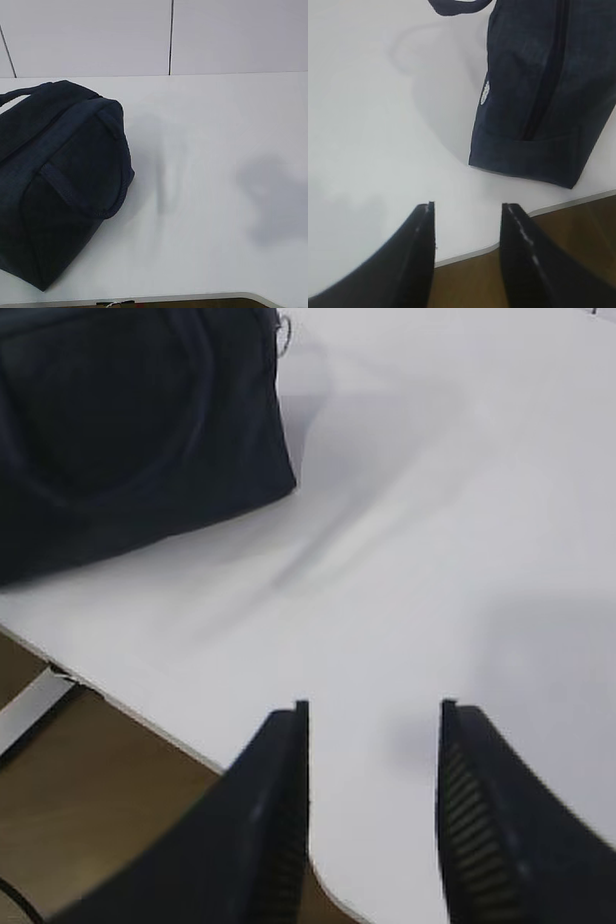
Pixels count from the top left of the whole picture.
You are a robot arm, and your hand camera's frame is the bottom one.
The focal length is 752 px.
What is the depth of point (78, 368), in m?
0.41
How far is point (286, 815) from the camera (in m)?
0.09
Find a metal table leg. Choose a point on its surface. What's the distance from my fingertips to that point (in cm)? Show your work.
Where the fingertips would meet: pixel (372, 758), depth ≈ 12.1 cm
Metal table leg: pixel (16, 723), depth ≈ 124.4 cm
Ahead = object depth − fingertip depth = 124.4 − 12.1 = 112.3 cm
Right of the fingertips ≈ -59.4 cm
Down from the fingertips ≈ 17.6 cm
Distance = √(ahead² + right² + down²) = √(112.3² + (-59.4)² + 17.6²) = 128.3 cm
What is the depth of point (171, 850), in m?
0.08
